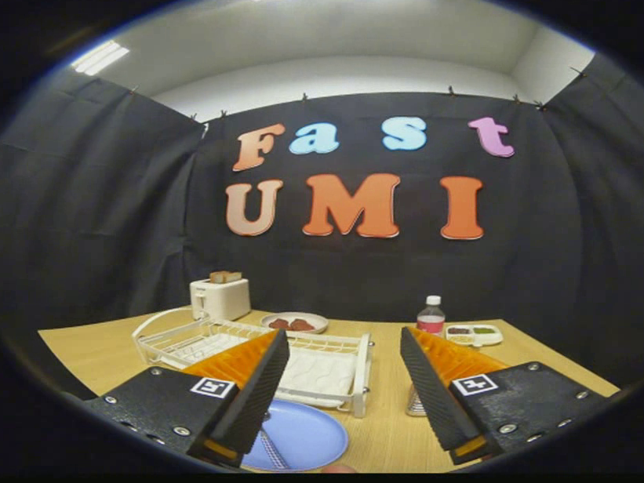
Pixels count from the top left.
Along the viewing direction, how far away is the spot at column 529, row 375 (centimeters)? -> 6
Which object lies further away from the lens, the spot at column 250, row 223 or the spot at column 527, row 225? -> spot at column 250, row 223
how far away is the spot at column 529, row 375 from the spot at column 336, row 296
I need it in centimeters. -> 83
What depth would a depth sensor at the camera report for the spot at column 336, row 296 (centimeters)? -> 86
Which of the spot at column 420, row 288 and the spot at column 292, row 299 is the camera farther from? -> spot at column 292, row 299
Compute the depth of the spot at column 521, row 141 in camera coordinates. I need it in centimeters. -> 67
